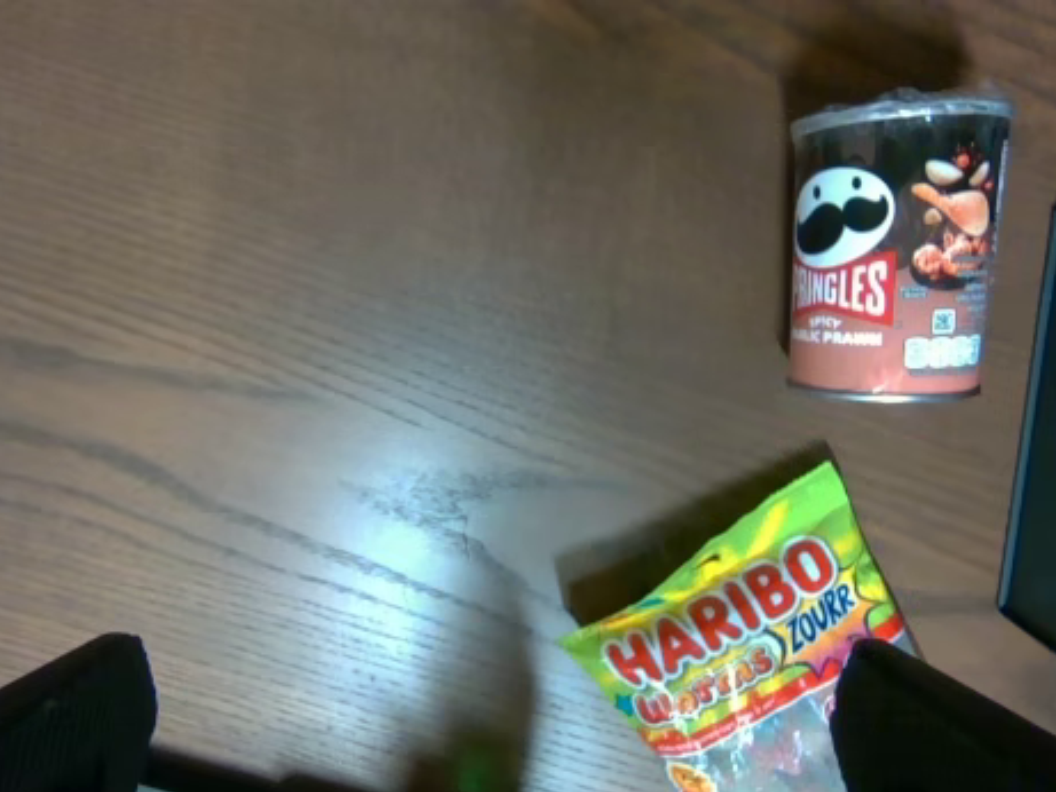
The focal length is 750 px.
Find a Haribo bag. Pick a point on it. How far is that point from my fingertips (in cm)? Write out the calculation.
Where the fingertips would meet: pixel (478, 676), depth ≈ 9.5 cm
Haribo bag: pixel (713, 662), depth ≈ 32.5 cm
Ahead = object depth - fingertip depth = 32.5 - 9.5 = 23.0 cm
Right of the fingertips ≈ 10.1 cm
Down from the fingertips ≈ 7.5 cm
Total distance = √(ahead² + right² + down²) = √(23.0² + 10.1² + 7.5²) = 26.2 cm
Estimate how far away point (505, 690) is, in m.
0.364
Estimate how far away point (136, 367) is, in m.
0.343
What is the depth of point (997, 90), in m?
0.299
